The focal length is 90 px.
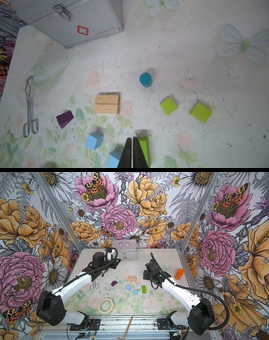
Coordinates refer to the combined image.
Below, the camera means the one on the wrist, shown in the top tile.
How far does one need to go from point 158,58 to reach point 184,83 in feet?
0.304

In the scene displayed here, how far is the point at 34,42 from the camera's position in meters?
0.463

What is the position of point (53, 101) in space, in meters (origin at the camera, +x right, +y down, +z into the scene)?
(-0.294, 0.044, 0.355)

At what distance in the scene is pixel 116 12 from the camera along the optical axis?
0.272 m

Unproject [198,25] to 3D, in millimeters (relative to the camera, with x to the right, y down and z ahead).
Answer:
(178, -158, 251)

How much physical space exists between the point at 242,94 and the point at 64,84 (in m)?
0.512

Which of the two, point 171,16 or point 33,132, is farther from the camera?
point 33,132

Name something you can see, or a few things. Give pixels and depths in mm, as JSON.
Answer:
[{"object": "green bar", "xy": [144, 145], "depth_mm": 210}]

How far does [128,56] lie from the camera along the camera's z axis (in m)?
0.295

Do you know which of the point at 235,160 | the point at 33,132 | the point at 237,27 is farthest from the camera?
the point at 33,132

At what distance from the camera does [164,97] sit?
244mm

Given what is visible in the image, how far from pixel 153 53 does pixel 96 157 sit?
1.057ft

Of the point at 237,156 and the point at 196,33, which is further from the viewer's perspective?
the point at 196,33

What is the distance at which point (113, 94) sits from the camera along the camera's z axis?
10.66 inches

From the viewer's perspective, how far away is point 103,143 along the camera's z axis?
269 millimetres

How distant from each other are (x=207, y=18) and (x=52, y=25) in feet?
1.436

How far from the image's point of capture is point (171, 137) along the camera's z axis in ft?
0.732

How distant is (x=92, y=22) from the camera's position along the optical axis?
0.921 ft
